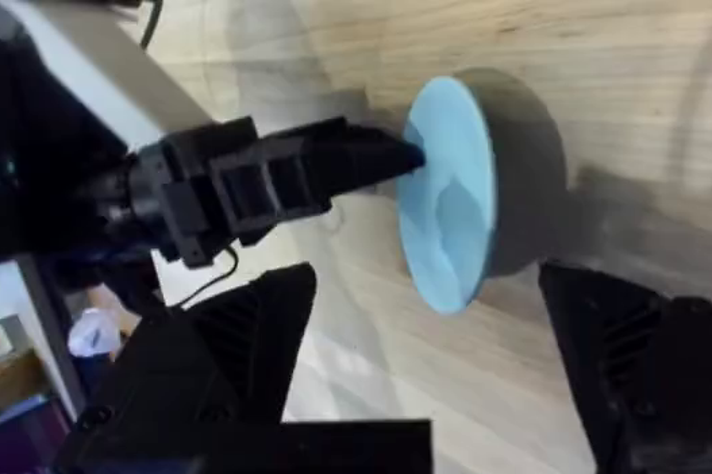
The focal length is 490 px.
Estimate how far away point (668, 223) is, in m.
0.199
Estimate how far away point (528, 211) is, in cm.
24.5
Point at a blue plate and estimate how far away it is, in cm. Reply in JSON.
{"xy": [446, 193], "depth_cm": 24.6}
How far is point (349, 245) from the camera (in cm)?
36.5
